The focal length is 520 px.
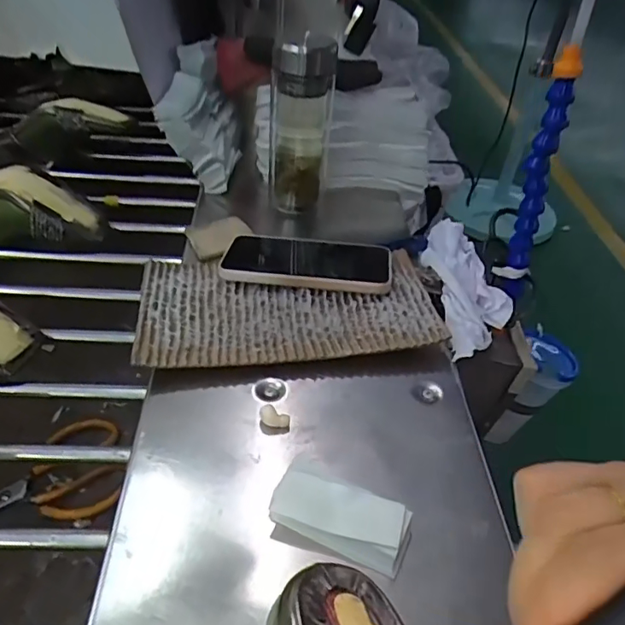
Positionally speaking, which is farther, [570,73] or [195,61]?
[195,61]

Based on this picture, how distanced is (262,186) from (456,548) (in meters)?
0.486

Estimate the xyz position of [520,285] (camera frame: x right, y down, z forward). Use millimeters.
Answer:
(199, -26, 499)

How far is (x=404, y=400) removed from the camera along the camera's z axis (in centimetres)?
40.8

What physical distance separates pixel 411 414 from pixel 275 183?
0.313 metres

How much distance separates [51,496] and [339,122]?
0.524 meters

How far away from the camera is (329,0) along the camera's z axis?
702mm

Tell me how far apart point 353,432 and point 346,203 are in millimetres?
367

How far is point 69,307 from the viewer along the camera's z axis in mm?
536

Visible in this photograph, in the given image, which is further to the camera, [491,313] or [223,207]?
[223,207]

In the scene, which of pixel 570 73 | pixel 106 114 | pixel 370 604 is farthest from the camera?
pixel 106 114

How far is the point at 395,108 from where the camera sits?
0.631 m

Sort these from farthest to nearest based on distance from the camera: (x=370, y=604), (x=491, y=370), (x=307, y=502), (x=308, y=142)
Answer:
(x=308, y=142) → (x=491, y=370) → (x=307, y=502) → (x=370, y=604)

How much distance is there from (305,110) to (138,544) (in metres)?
0.513

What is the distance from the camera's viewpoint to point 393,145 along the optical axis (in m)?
0.640

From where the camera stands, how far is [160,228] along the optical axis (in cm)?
62.1

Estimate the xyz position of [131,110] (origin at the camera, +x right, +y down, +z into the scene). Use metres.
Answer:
(-0.281, -0.312, 0.805)

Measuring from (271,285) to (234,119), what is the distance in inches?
12.35

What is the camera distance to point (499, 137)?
6.610ft

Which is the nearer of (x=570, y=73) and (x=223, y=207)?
(x=570, y=73)

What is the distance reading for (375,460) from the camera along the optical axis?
359 mm

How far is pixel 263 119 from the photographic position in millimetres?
582

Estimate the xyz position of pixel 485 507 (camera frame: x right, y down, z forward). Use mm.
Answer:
(113, 127, 339)
